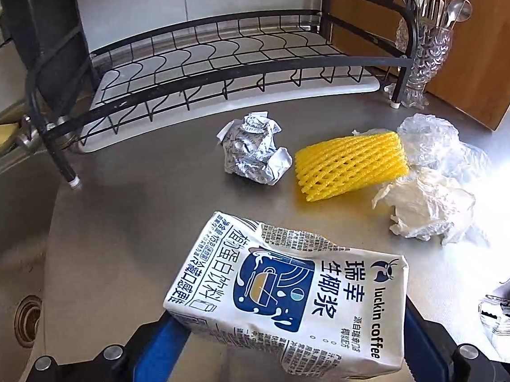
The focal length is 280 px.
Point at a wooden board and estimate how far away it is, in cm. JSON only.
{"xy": [471, 23], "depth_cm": 25.1}
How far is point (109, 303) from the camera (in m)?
0.166
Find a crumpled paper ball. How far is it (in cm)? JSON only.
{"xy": [252, 149], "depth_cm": 21.1}
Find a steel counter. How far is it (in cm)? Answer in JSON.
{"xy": [122, 185], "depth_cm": 23.0}
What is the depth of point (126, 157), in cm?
25.0
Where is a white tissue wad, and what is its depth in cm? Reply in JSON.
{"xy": [422, 203], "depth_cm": 19.6}
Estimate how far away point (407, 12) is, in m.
0.241
